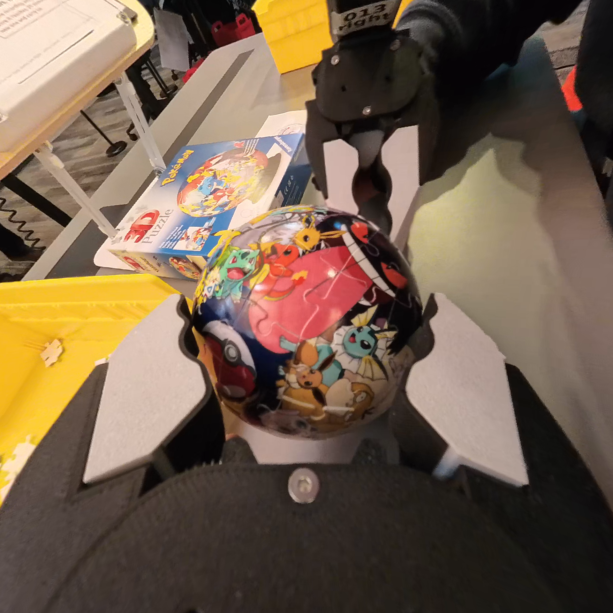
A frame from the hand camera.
Compute the depth of the yellow bin @ (49, 315) in camera coordinates. [mm] Digits only.
258
Tell me how far into the scene the blue puzzle box @ (212, 205) sits, measured from the camera. [mm] Digits only.
286
Compute the norm of the vector from the paper sheet @ (285, 126) to the colourful puzzle ball @ (305, 318). [mm] Digits only.
451
